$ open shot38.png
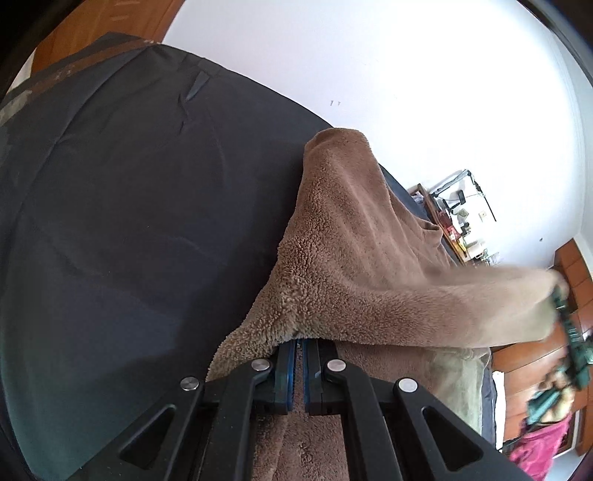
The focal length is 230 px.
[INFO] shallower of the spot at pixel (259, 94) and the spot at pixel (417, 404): The spot at pixel (417, 404).
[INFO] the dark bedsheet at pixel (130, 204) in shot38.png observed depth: 3.7 inches.
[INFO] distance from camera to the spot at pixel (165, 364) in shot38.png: 2.9 inches.
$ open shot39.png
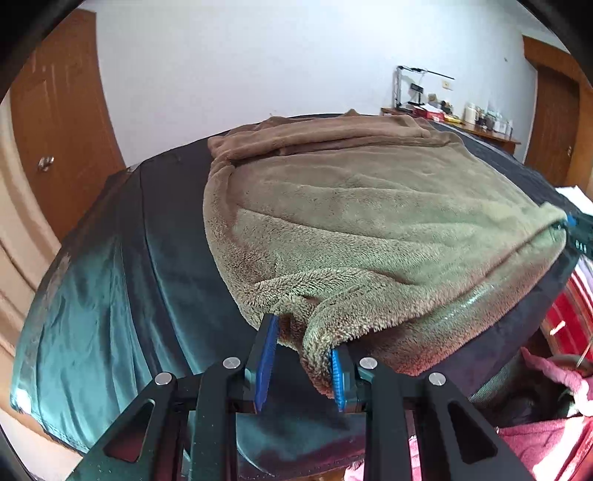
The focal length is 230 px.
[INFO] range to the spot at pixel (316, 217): 8.2 inches.
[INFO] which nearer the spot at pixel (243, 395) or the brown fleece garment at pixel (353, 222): The spot at pixel (243, 395).
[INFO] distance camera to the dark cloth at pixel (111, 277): 7.3 inches.
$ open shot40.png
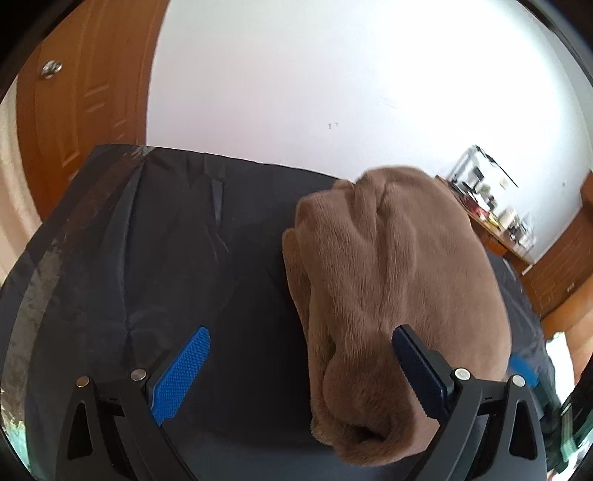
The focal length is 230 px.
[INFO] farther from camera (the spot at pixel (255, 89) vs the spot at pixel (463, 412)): The spot at pixel (255, 89).
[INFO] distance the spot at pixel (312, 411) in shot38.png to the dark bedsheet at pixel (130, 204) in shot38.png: 4.8 inches.
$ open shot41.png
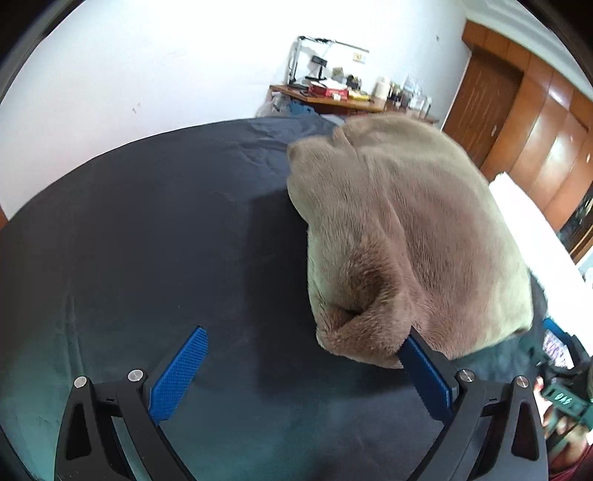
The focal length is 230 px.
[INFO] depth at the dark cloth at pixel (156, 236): 6.6 inches.
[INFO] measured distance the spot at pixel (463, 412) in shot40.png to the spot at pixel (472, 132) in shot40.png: 71.2 inches.
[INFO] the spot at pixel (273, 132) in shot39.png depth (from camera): 14.4 inches.
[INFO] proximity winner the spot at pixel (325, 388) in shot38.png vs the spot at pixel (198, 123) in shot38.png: The spot at pixel (325, 388) in shot38.png.
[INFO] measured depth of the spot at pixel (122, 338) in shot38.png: 2.6 inches.
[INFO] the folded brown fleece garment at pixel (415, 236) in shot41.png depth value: 4.7 inches.
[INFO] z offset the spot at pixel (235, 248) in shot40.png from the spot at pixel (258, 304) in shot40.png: 1.3 inches.
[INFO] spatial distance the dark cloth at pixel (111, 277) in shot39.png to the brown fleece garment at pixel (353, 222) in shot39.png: 9.9 inches.
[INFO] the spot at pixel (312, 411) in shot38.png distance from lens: 2.5 inches.
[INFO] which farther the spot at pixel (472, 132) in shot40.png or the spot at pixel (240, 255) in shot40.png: The spot at pixel (472, 132) in shot40.png.
